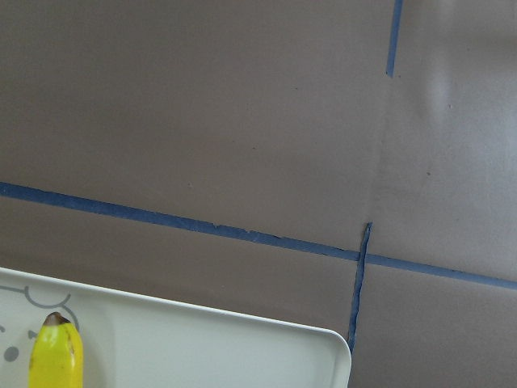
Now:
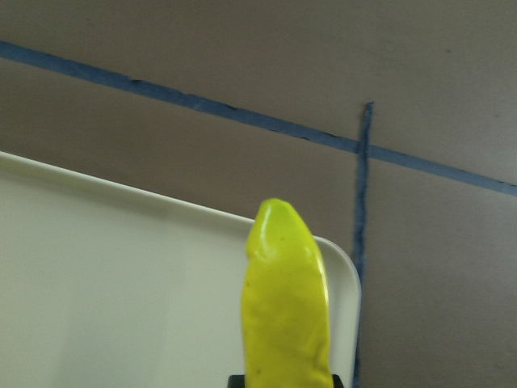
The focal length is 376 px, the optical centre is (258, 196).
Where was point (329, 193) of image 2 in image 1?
[338, 292]
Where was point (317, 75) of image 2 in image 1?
[334, 206]
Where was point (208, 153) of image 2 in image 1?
[261, 272]
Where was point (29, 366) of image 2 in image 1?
out of view
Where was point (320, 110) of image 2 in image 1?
[335, 232]
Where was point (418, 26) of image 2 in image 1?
[407, 157]
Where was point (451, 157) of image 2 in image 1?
[421, 256]
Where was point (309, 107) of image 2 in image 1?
[328, 231]
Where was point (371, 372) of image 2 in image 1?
out of view
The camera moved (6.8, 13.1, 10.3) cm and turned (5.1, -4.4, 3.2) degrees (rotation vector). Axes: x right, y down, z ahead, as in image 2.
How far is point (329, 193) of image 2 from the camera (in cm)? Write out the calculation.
In image 1: (338, 292)
Lens distortion: small
Without the rotation = (338, 292) rotated by (-5.1, 4.4, -3.2) degrees = (378, 325)
Shift in y = 325 - 193 = 132 px
Pixels from centre = 325 - 196 = 129 px
Depth = (focal length × move down - pixels from centre × move ahead) / shift = (376 × 13.1 - 129 × 10.3) / 132 = (4925.6 - 1328.7) / 132 = 3596.9 / 132 = 27.2 cm
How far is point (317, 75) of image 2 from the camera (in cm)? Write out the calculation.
In image 1: (334, 206)
Lens distortion: small
Without the rotation = (334, 206) rotated by (-5.1, 4.4, -3.2) degrees = (367, 235)
Shift in y = 235 - 75 = 160 px
Pixels from centre = 235 - 196 = 39 px
Depth = (focal length × move down - pixels from centre × move ahead) / shift = (376 × 13.1 - 39 × 10.3) / 160 = (4925.6 - 401.7) / 160 = 4523.9 / 160 = 28.3 cm
